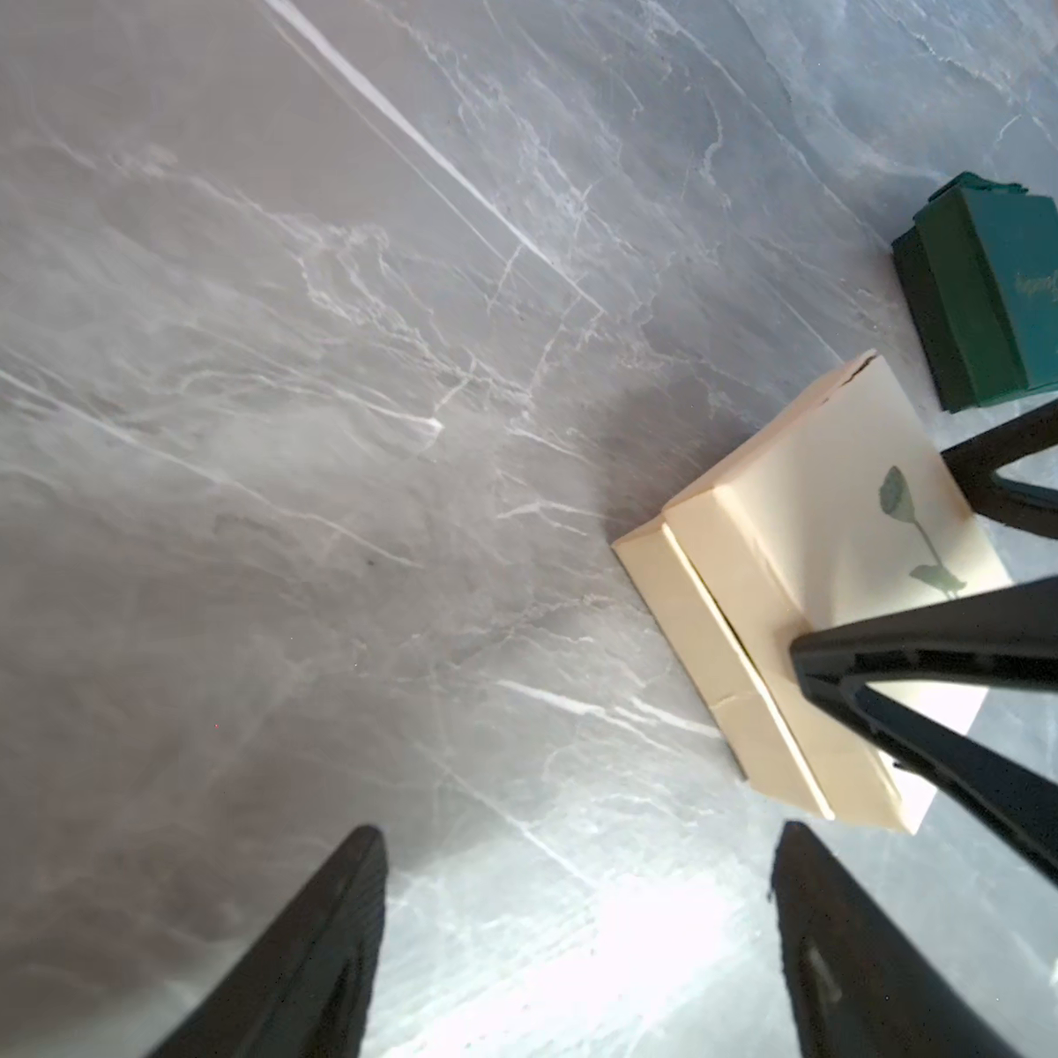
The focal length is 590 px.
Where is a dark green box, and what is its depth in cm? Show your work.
Location: (992, 284)
Edges: (955, 178), (1030, 392)
Size in the image = sqrt((1030 - 955)**2 + (392 - 178)**2) = 227 px
Physical size ~ 8.9 cm
Distance = focal length * physical size / size in the image = 590 * 8.9 / 227 = 23.1 cm
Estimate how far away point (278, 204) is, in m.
0.15
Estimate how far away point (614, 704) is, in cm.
16.8
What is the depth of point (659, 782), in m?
0.17
